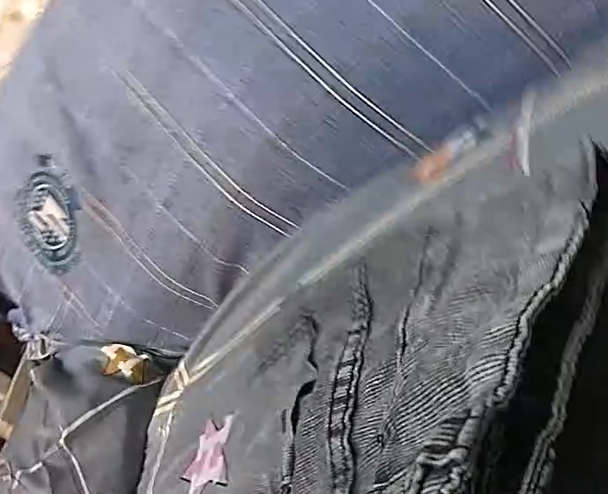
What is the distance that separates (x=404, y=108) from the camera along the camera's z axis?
1.809 feet

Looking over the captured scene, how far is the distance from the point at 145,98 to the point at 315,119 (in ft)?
0.650

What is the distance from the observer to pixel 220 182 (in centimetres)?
62.3

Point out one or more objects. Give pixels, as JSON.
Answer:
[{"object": "pants", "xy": [468, 387]}]

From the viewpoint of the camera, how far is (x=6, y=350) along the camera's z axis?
84.8 centimetres

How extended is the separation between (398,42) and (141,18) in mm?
278

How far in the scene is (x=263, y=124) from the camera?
586 millimetres

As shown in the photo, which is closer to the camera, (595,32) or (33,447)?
(595,32)

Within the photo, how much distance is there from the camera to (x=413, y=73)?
533mm

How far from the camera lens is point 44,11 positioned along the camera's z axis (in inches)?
22.20

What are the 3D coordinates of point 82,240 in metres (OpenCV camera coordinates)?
(-0.305, -0.025, 0.702)

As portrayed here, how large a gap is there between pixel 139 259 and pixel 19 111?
272 mm

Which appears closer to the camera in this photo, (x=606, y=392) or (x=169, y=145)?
(x=606, y=392)

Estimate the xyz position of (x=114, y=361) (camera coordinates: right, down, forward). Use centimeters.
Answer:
(-27.4, 14.5, 72.9)

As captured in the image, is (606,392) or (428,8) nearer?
(606,392)

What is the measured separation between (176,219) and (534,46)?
442 millimetres

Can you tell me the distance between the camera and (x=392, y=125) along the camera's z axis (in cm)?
56.3

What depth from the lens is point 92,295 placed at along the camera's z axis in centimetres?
73.8
